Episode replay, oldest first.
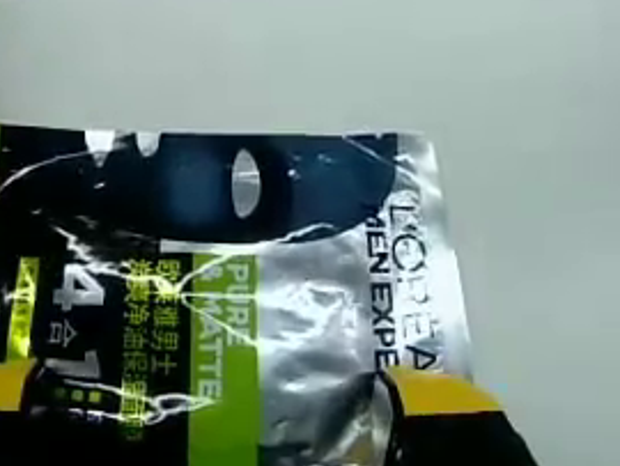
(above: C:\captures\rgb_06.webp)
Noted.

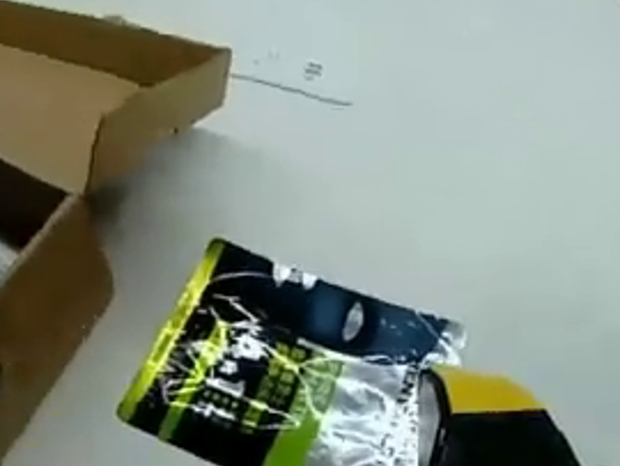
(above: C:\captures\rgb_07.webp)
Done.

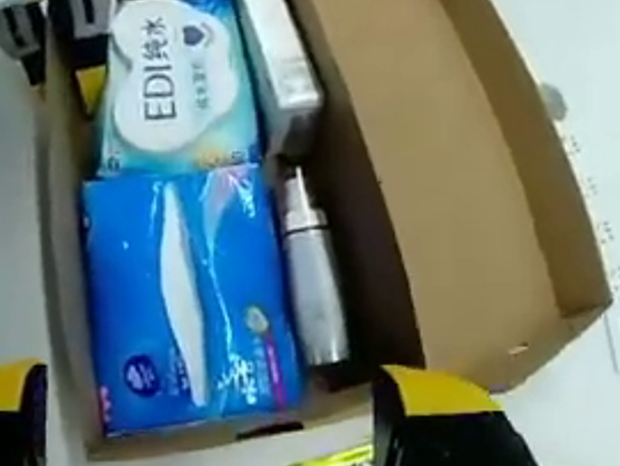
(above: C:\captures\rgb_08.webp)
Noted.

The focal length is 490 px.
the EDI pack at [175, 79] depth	0.26 metres
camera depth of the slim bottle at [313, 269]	0.28 metres
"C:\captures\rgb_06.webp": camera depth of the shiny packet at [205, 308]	0.13 metres
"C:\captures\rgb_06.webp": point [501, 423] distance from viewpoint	0.09 metres
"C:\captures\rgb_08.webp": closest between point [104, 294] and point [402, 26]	point [104, 294]
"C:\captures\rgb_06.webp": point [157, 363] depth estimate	0.12 metres
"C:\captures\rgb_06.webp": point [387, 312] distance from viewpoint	0.14 metres
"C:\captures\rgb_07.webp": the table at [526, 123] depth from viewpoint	0.41 metres
